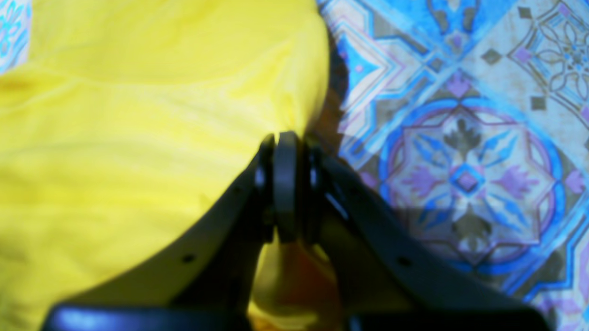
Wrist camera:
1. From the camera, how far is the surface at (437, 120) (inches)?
5.4 inches
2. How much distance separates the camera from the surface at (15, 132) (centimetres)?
16.4 centimetres
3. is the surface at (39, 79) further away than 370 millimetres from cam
nope
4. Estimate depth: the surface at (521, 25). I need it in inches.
5.4 inches
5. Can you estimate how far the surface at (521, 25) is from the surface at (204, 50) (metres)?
0.176 metres
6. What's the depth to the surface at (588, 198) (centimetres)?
12.0 centimetres
